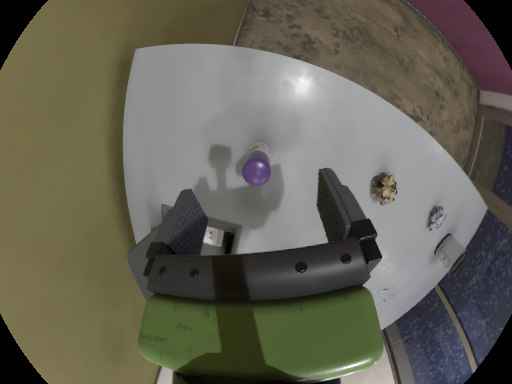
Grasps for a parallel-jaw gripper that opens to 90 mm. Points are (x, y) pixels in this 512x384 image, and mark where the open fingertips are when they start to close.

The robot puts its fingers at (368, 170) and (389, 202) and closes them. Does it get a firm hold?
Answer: Yes

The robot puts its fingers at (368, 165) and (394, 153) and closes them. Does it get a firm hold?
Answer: No

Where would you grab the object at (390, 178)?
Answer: [[380, 163], [381, 206]]

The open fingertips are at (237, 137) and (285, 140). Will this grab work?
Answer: No

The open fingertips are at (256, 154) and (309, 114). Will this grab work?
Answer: No

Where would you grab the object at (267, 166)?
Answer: [[234, 159], [280, 166]]

